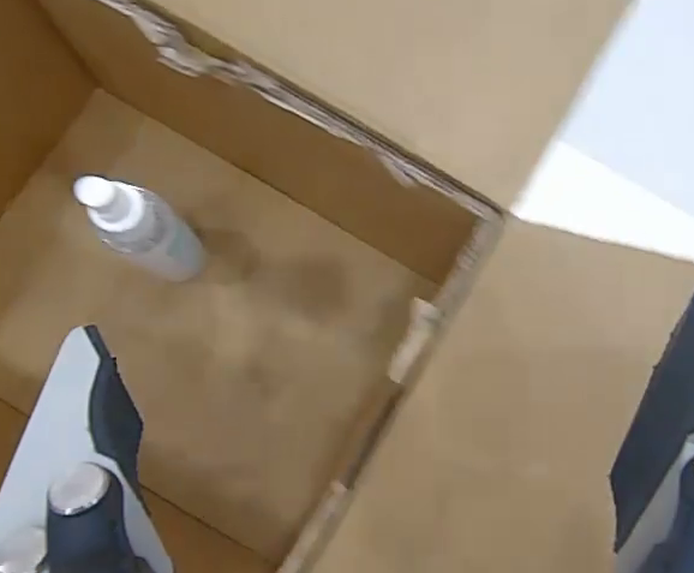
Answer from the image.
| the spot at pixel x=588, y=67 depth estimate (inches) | 10.0 |
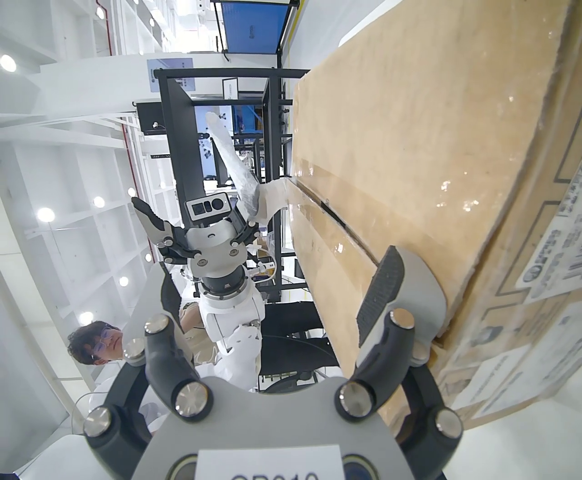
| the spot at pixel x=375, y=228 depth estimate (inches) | 4.7 |
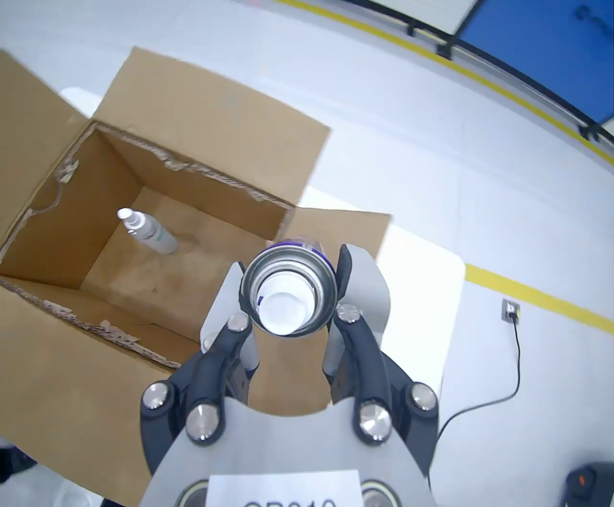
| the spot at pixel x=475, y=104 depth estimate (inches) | 60.6 |
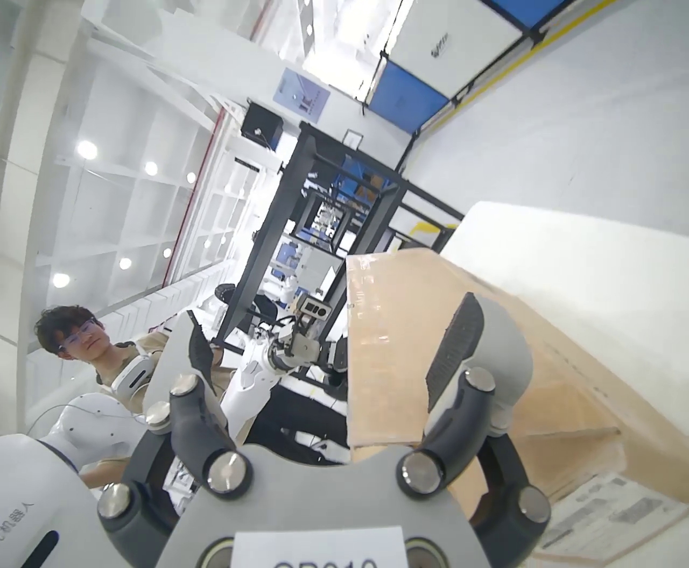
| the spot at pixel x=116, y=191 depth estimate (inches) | 146.8 |
